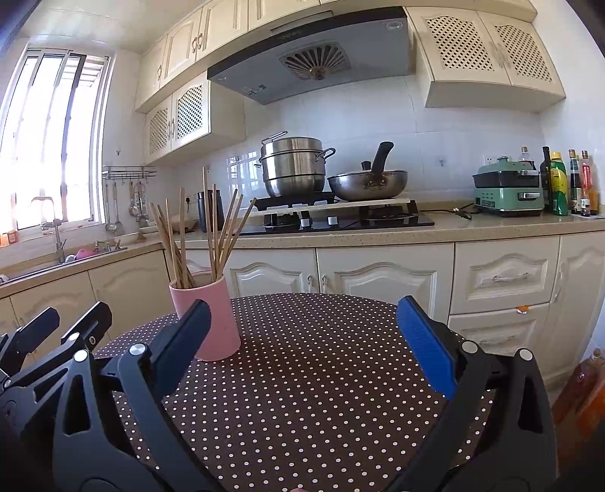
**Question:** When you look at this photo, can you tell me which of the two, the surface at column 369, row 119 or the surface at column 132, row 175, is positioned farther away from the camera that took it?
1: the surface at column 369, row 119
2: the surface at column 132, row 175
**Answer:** 2

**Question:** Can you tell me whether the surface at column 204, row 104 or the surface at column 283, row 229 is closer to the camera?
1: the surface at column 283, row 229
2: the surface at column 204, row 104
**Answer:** 1

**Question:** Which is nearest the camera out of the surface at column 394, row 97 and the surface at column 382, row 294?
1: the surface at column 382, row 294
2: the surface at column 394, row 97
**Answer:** 1

